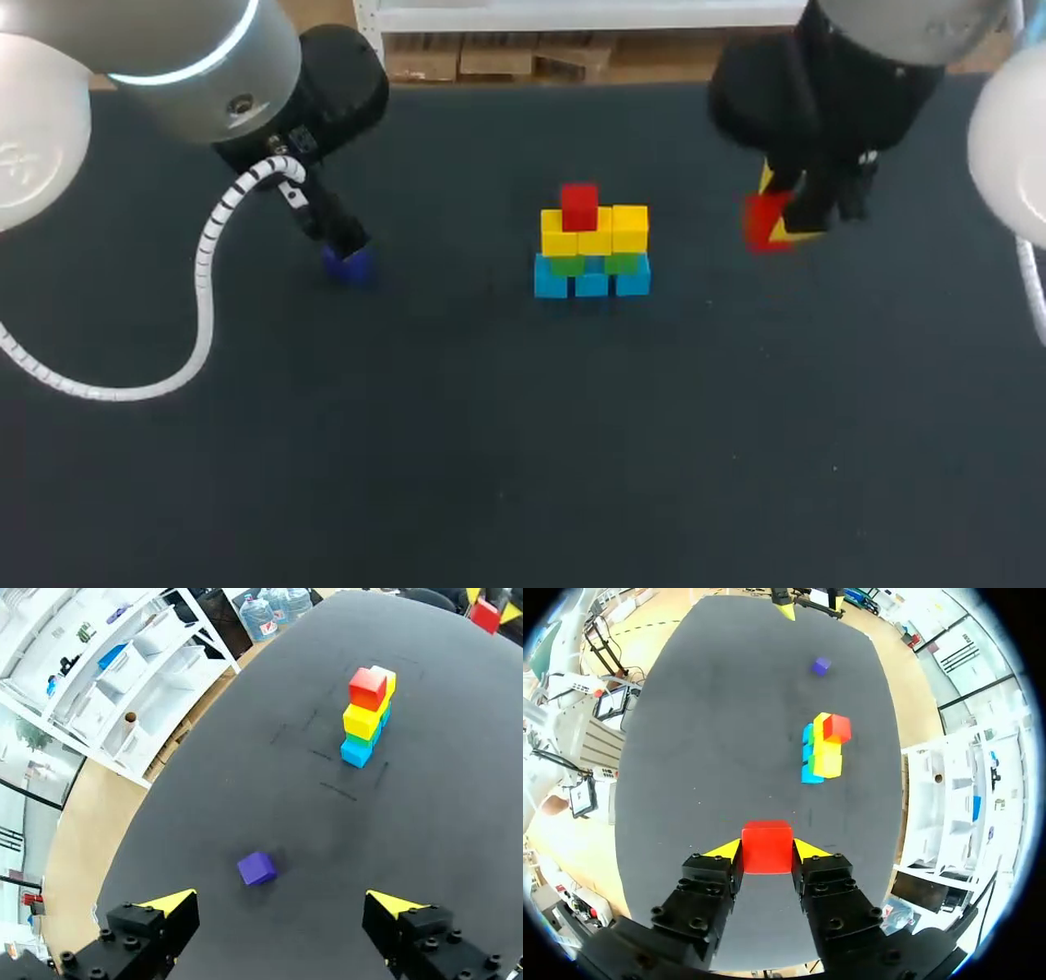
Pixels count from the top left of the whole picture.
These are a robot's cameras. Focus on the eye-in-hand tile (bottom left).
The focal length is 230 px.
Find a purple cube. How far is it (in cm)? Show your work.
Location: (257, 868)
Edges: (250, 856), (263, 882)
Size in pixels = √((263 - 250)² + (882 - 856)²) = 29 px
Real size ≈ 3.4 cm
Depth = focal length · real size / size in pixels = 230 · 3.4 / 29 = 27.0 cm
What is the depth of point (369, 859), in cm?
24.7
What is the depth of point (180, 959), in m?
0.28
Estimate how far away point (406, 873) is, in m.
0.23
